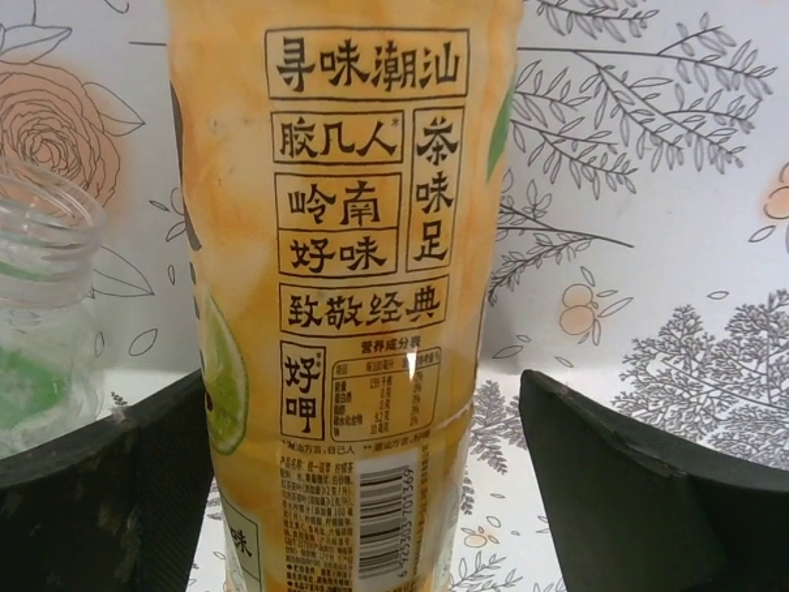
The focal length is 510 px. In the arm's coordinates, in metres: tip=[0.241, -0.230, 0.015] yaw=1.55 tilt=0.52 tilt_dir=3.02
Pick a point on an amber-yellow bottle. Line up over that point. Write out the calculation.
Amber-yellow bottle: at (346, 260)
Spot straight below the gripper: (371, 378)
Error right in the picture ~ -0.007 m
Error up in the picture ~ 0.050 m
Picture right, in the arm's axes = (cos(yaw), sin(yaw)) = (cos(1.55), sin(1.55)) = (0.021, 1.000)
Picture up, in the arm's axes = (-sin(yaw), cos(yaw)) = (-1.000, 0.021)
Move = error right * picture right + error up * picture up = -0.007 * (0.021, 1.000) + 0.050 * (-1.000, 0.021) = (-0.050, -0.006) m
Goal = tip + move = (0.241, -0.230) + (-0.050, -0.006) = (0.191, -0.236) m
Distance to move = sqrt((-0.050)**2 + (-0.006)**2) = 0.050 m
Lined up to begin with (within 0.02 m)? 0.050 >= 0.02, so no
